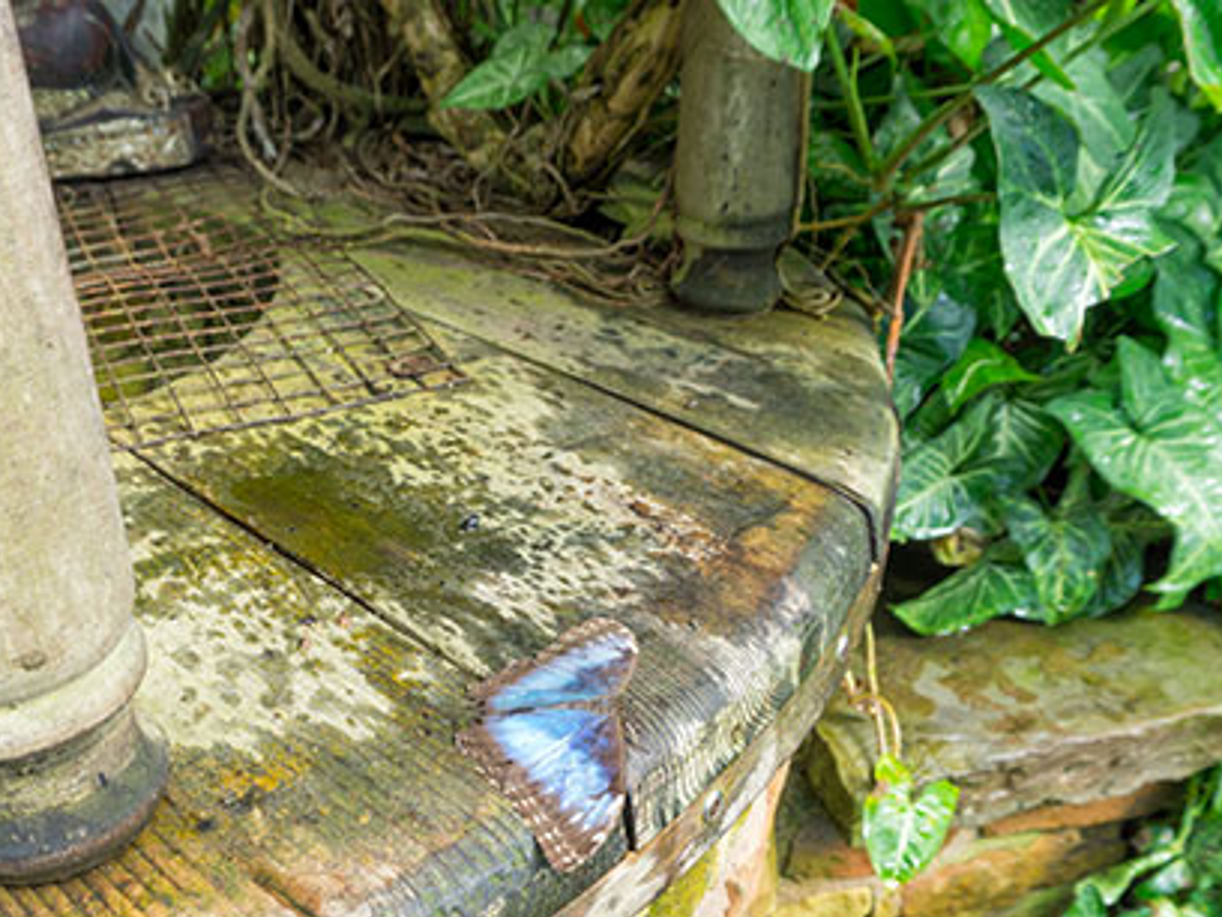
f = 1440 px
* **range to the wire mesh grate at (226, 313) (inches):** 34.3
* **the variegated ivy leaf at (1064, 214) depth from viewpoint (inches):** 32.9
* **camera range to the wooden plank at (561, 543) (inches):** 26.8
